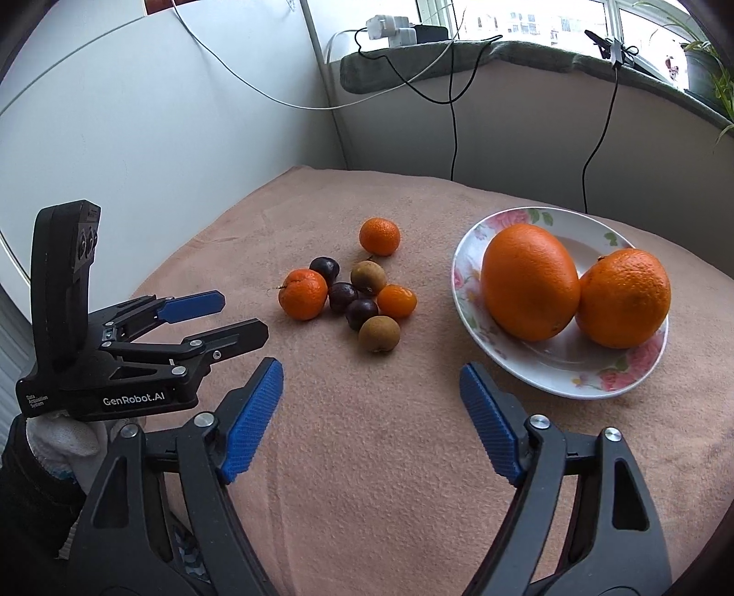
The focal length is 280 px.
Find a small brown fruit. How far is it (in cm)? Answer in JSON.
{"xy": [380, 332], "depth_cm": 18.2}
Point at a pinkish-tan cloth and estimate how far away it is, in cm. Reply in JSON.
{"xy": [370, 489], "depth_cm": 12.7}
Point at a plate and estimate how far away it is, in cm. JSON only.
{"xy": [567, 365], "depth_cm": 13.7}
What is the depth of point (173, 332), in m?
0.247
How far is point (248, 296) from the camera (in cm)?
26.2
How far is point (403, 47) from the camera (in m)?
0.343
